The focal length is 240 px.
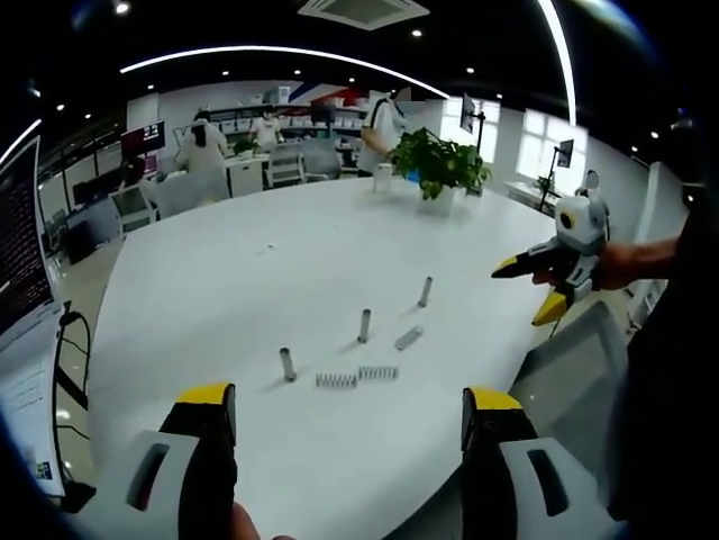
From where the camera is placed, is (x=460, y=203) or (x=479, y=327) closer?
(x=479, y=327)

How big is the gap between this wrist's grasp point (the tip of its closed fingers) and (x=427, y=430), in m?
0.184

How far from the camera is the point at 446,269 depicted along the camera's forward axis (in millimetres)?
532

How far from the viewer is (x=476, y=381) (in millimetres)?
285

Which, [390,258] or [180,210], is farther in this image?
[180,210]

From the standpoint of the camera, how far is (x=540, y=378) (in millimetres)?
277

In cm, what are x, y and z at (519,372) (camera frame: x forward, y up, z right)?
(32.7, -16.5, 29.7)

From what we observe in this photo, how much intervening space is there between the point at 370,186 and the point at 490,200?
0.801m

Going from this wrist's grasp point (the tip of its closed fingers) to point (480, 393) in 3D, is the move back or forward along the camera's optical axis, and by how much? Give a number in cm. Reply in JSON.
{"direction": "back", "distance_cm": 2.3}

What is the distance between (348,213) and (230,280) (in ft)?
1.615

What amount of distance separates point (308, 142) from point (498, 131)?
4.618 metres

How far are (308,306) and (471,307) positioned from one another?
30.6 centimetres

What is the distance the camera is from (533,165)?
11.707ft

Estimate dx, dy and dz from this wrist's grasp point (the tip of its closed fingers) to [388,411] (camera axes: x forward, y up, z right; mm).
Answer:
(138, -98, 38)

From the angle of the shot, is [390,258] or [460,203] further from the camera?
[460,203]

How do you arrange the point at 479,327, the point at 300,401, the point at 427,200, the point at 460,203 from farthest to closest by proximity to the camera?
the point at 460,203 > the point at 427,200 > the point at 479,327 > the point at 300,401

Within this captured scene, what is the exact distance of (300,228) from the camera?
2.205 feet

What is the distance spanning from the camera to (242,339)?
329 millimetres

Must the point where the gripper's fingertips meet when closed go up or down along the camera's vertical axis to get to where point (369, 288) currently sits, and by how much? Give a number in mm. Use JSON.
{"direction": "up", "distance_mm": 43}

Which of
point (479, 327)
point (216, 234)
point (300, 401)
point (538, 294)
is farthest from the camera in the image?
point (216, 234)

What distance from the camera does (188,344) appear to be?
0.301 metres

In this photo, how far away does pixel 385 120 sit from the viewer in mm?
1353

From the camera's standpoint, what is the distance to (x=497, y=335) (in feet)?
1.178

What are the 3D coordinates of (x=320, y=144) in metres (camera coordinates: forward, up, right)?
(2.253, 1.463, -0.355)

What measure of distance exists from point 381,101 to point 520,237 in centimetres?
130.7

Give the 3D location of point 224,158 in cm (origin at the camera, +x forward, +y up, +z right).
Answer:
(202.6, 130.6, -138.1)

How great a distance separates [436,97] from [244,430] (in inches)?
280.42
